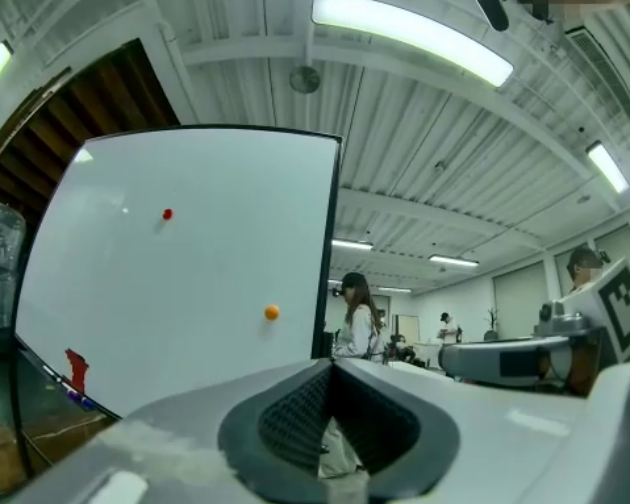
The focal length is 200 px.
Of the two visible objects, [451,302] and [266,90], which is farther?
[451,302]

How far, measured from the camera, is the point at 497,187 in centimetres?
187.5

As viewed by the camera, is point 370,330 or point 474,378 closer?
point 474,378

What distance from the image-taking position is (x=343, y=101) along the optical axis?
4.593ft

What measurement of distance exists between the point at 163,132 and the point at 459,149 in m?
2.327

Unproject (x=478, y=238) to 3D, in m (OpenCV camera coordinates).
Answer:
(2.946, -0.248, 2.961)

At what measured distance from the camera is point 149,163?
0.500 meters

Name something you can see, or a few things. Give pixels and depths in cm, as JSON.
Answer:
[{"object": "board", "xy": [187, 271], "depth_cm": 40.2}]

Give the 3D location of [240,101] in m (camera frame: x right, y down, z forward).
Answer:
(-0.684, -1.351, 1.491)

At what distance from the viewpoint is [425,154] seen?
1.774 m

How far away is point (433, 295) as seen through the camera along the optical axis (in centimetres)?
454.2

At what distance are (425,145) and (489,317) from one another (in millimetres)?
4366

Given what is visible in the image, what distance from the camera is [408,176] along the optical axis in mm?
2112

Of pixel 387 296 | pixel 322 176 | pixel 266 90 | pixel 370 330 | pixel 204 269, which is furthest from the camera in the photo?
pixel 387 296

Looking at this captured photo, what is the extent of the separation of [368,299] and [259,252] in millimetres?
1144

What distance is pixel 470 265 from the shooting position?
126.93 inches

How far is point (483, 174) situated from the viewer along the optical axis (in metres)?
1.770

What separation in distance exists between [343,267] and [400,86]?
3.506 m
